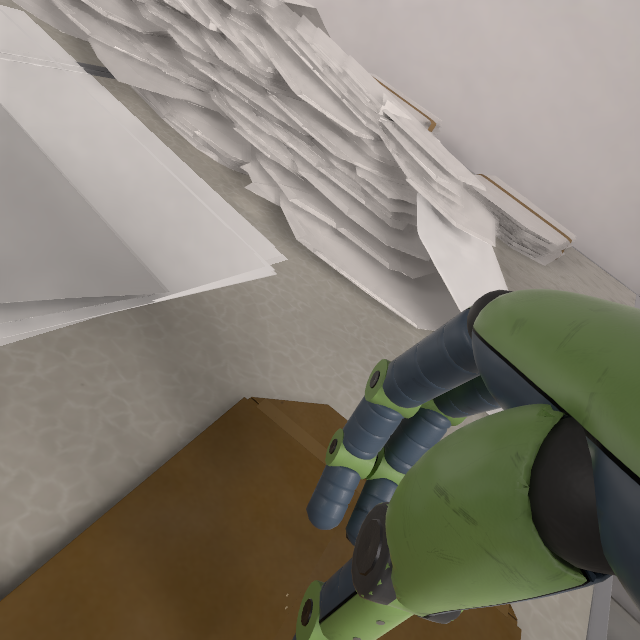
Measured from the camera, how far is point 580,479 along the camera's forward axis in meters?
0.070

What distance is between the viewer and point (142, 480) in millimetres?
212

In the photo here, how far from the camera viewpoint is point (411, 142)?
50.0cm

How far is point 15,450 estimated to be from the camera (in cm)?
19.5

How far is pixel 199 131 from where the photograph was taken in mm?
495

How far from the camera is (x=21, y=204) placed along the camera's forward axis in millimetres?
283

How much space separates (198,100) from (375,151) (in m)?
0.186

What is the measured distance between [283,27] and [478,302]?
19.45 inches

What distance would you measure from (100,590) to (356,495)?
0.127m

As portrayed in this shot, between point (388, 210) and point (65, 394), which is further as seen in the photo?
point (388, 210)

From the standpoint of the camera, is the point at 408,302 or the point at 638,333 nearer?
the point at 638,333

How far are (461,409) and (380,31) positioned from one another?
1.298 m

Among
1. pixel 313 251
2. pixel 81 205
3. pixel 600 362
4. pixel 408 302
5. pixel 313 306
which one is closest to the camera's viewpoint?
pixel 600 362

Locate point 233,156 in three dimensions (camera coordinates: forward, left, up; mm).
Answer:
(478, 80, 151)

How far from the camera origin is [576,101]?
1.067 m

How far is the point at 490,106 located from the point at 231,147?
0.869m

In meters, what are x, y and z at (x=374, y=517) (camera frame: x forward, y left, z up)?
(0.122, -0.013, -0.046)

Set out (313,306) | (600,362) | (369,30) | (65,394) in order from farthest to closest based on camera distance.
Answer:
1. (369,30)
2. (313,306)
3. (65,394)
4. (600,362)

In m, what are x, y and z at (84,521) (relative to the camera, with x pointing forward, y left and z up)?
(0.189, 0.086, -0.073)

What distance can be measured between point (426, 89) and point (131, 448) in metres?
1.210

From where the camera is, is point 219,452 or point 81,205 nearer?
point 219,452

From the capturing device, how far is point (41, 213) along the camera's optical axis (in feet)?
0.946

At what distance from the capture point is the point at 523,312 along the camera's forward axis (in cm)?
10.3
